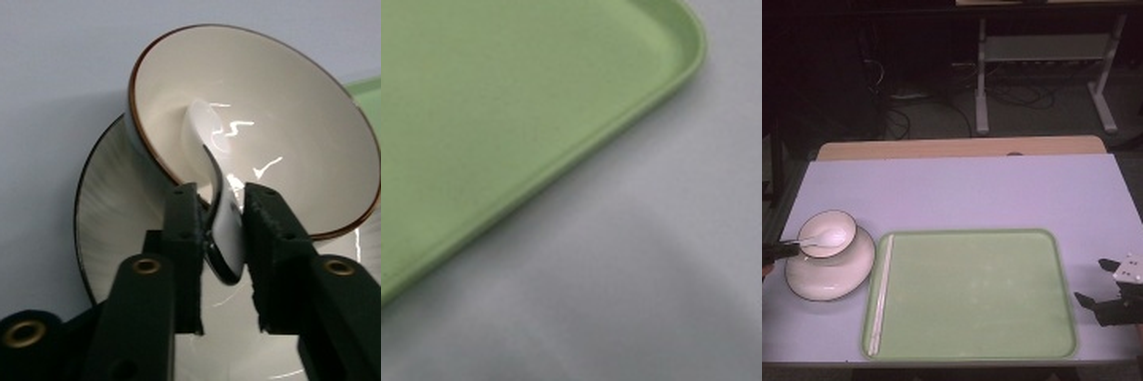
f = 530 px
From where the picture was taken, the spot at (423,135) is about seven inches away.
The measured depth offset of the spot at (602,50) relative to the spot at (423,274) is three inches.
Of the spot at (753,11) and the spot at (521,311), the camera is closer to the spot at (521,311).
